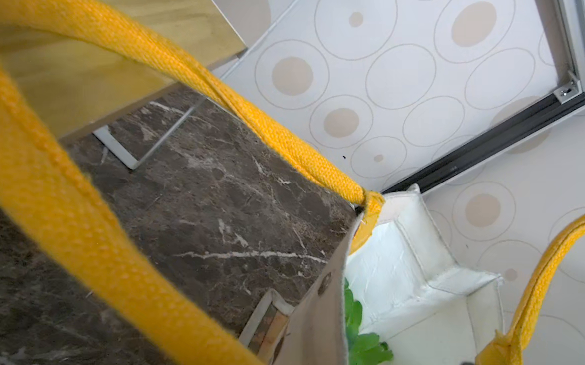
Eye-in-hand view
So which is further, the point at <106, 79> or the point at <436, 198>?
point at <436, 198>
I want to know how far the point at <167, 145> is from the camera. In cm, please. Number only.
38.3
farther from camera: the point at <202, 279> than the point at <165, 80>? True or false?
True.
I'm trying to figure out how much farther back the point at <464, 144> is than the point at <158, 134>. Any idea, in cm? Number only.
19.9
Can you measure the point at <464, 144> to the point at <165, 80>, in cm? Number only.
55.3
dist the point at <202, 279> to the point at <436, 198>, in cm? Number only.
46.3
